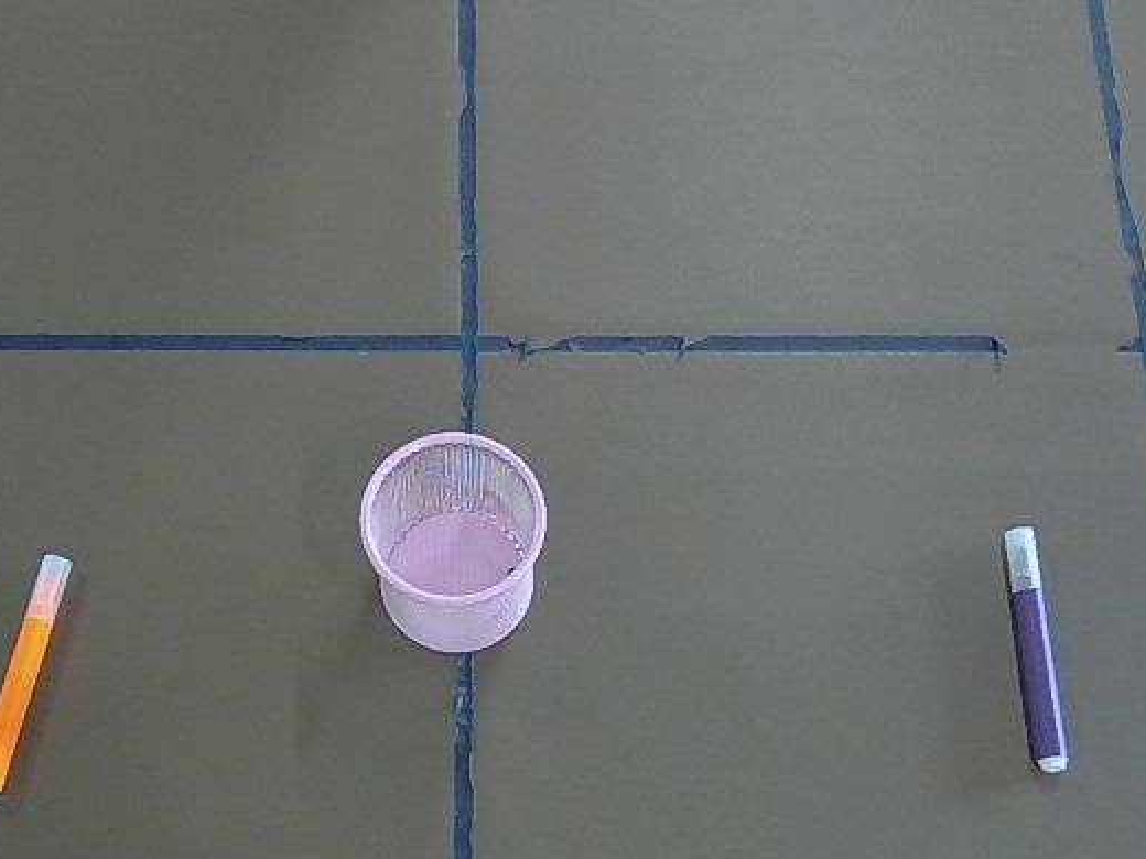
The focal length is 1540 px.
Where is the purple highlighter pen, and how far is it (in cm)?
(1039, 672), 82.4 cm
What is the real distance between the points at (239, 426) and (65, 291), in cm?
13.5
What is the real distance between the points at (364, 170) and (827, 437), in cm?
32.2
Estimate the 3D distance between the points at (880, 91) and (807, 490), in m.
0.282
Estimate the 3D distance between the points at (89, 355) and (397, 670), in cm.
26.3
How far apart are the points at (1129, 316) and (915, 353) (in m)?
0.130
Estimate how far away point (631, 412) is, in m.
0.888
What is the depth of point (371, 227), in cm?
92.9
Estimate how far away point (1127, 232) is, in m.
0.930
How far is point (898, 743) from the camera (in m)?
0.818
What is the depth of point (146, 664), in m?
0.828
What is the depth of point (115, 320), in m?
0.901
